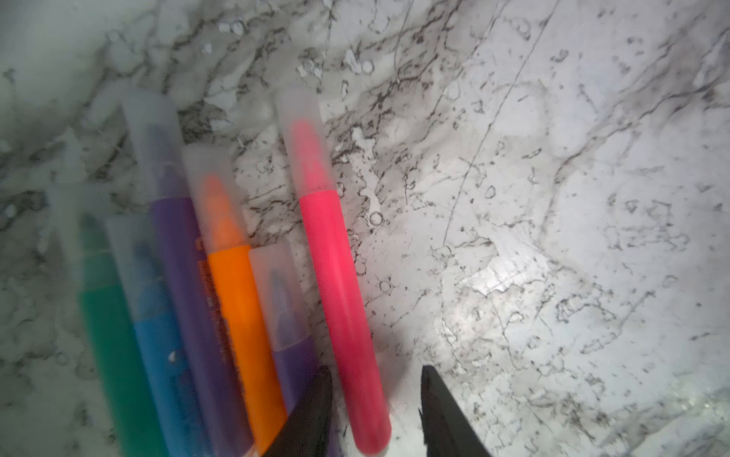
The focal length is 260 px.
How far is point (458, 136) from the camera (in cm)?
10.3
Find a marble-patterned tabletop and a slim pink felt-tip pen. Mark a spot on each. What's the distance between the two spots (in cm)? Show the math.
Marble-patterned tabletop: at (553, 197), depth: about 10.6 cm
Slim pink felt-tip pen: at (339, 297), depth: about 9.4 cm
Difference across the image: about 9.4 cm
Depth difference = 10.6 - 9.4 = 1.2 cm
Distance = sqrt(difference across the image^2 + depth difference^2) = sqrt(9.4^2 + 1.2^2) = 9.5 cm
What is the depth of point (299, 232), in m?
0.10
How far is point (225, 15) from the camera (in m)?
0.10
